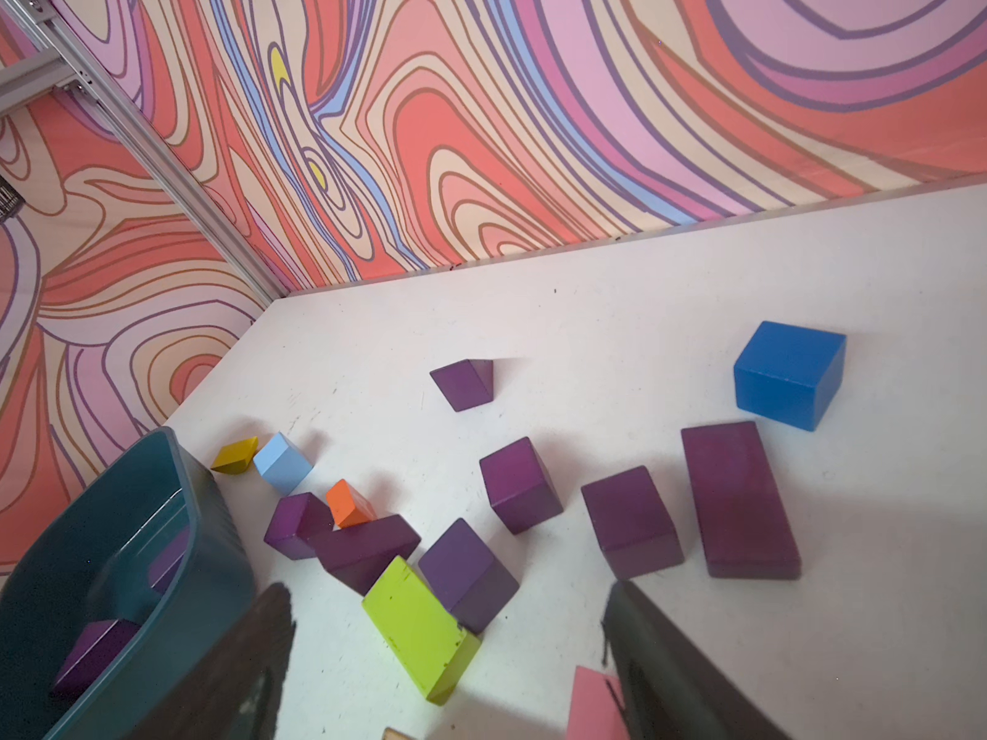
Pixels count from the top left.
[request] Which side would I find the light blue block at (280, 464) on relative to my fingers, left or right? Answer in JSON.
[reply] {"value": "left"}
[request] How far past the fingertips, in the pointing direction, is the light blue block at (280, 464)? [metres] Answer in JSON.
[reply] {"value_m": 0.204}
